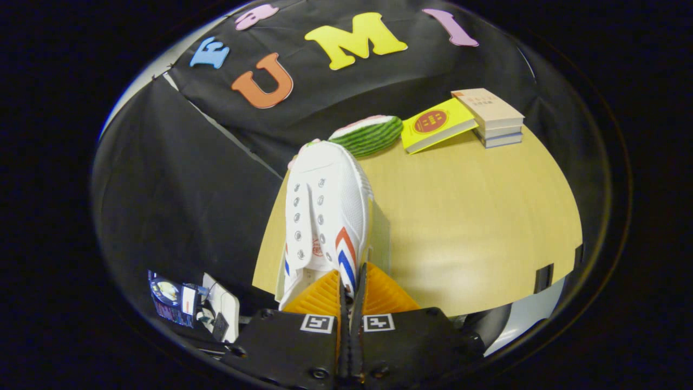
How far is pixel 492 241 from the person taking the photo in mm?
293

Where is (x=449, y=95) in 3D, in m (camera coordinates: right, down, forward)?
(0.449, -0.533, 0.562)

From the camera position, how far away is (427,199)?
451mm

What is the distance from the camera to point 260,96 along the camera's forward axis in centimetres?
63.1

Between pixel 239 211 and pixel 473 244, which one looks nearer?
pixel 473 244

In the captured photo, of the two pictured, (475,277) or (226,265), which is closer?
(475,277)

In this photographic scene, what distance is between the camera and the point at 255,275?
561 millimetres

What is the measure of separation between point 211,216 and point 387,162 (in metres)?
1.044

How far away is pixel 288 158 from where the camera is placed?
1.006 m

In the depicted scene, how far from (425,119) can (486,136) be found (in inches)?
9.25

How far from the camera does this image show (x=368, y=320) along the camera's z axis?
6.0 cm

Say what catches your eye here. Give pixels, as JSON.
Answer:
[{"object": "white shoe", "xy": [325, 211]}]

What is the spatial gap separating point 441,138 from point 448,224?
1.050 ft

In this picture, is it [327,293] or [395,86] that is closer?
[327,293]

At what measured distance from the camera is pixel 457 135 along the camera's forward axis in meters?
0.528

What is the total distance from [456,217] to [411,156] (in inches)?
11.89

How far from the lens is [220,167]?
2.679ft

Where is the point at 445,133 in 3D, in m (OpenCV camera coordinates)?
(0.302, -0.234, 0.462)
